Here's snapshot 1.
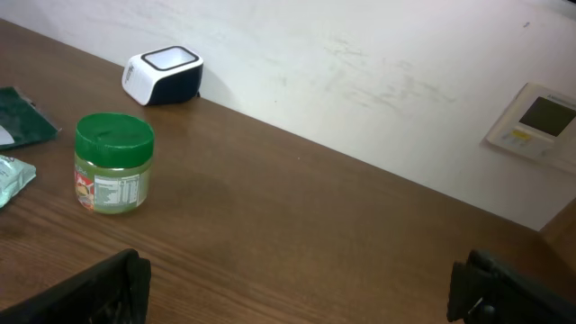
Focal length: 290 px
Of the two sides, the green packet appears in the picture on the left.
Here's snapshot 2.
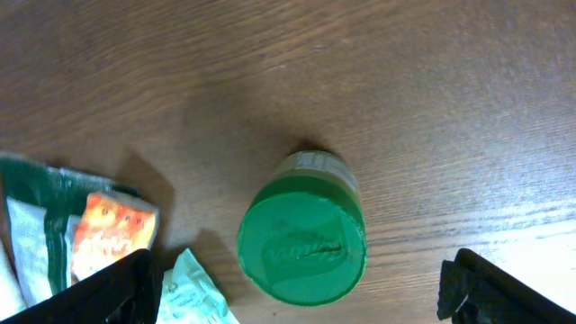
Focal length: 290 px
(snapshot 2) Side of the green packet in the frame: left.
